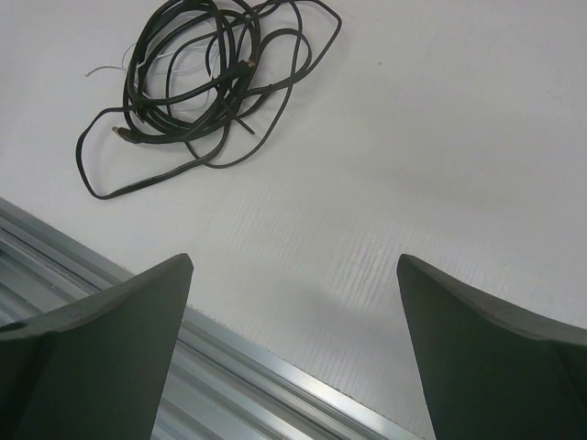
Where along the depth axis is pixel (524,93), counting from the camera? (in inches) 11.0 inches.
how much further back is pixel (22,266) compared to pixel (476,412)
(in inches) 11.6 inches.
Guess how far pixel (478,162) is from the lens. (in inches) 10.9 inches.
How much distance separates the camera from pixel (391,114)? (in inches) 11.9 inches.
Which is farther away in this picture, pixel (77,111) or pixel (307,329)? Pixel (77,111).
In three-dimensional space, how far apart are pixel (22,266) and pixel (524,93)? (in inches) 19.9 inches.
